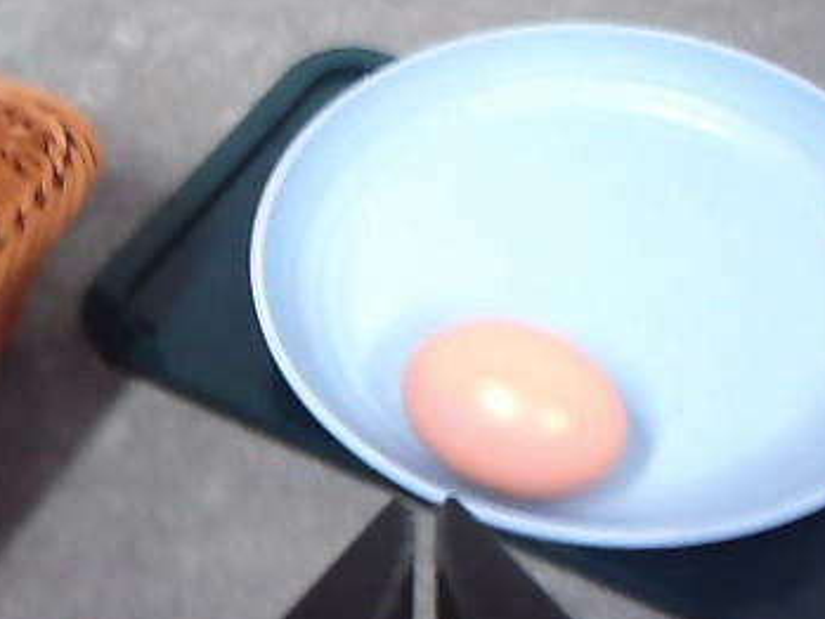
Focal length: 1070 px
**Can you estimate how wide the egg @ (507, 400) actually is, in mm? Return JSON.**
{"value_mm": 57}

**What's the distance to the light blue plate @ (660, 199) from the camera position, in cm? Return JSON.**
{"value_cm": 34.5}

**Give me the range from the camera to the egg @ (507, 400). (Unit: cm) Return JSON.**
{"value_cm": 25.6}

